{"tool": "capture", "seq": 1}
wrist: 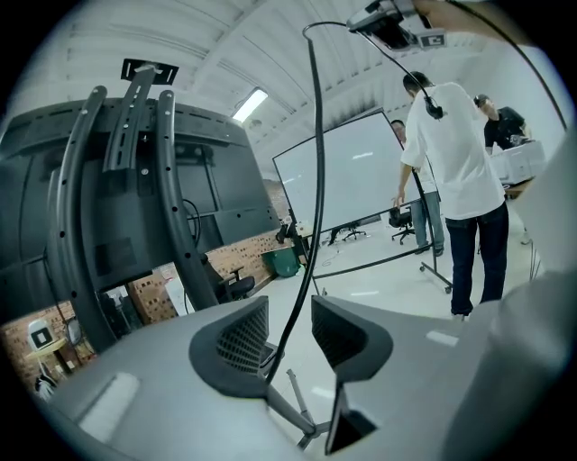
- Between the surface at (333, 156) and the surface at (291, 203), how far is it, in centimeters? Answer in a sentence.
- From the surface at (291, 203) to the surface at (333, 156) it is 59.0 cm.
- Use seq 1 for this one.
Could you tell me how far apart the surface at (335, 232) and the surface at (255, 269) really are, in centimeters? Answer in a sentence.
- The direct distance between the surface at (335, 232) and the surface at (255, 269) works out to 262.5 cm.
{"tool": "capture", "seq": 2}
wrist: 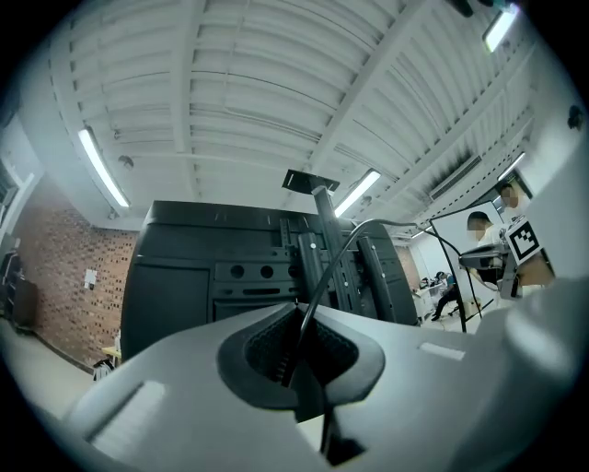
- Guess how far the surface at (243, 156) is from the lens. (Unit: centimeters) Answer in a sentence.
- The surface at (243, 156) lies at roughly 146.2 cm from the camera.
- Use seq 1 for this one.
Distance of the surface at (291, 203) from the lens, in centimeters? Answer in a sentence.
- The surface at (291, 203) sits 135.4 cm from the camera.
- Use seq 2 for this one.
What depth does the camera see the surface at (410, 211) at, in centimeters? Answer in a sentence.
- The surface at (410, 211) sits 302.2 cm from the camera.
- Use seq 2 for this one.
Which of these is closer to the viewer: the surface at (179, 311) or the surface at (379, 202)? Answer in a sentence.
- Looking at the surface at (179, 311) and the surface at (379, 202), the camera sits closer to the surface at (179, 311).
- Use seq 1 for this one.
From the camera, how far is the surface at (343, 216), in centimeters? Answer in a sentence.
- The surface at (343, 216) sits 112.1 cm from the camera.
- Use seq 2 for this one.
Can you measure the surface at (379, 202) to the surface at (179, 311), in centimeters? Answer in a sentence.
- Going straight from the surface at (379, 202) to the surface at (179, 311) covers 313.3 cm.
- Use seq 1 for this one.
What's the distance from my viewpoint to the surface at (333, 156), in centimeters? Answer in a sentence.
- The picture puts the surface at (333, 156) at a depth of 105.7 cm.
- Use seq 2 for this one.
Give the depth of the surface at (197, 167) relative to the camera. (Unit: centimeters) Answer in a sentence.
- The estimated depth of the surface at (197, 167) from the camera is 144.3 cm.
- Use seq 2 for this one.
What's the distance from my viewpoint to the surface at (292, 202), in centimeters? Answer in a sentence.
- The surface at (292, 202) sits 214.6 cm from the camera.
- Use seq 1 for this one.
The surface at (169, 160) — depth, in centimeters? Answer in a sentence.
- The estimated depth of the surface at (169, 160) from the camera is 21.1 cm.
